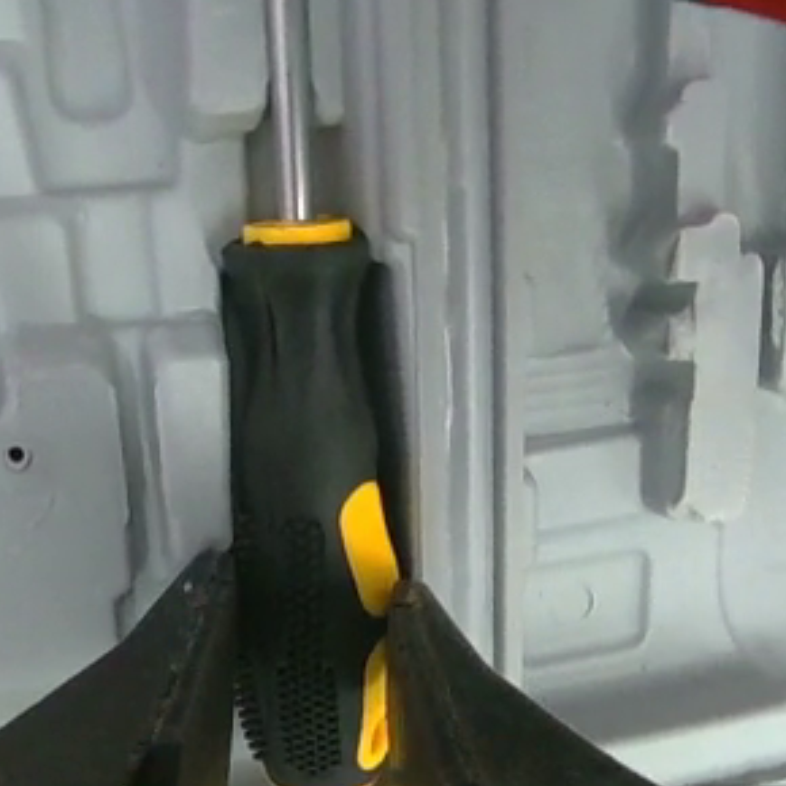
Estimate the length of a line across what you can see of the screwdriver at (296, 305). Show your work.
Physical size: about 1.8 cm
Endpoints: (223, 309), (366, 303)
Apparent size = sqrt((366 - 223)^2 + (309 - 303)^2) = 143 px
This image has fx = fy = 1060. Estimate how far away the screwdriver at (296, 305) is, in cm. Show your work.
Depth = focal length * physical size / apparent size = 1060 * 1.8 / 143 = 13.3 cm
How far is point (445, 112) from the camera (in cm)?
12.9
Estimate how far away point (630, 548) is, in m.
0.171
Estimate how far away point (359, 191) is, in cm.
13.2
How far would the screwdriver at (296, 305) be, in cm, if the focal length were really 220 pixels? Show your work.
Depth = focal length * physical size / apparent size = 220 * 1.8 / 143 = 2.8 cm
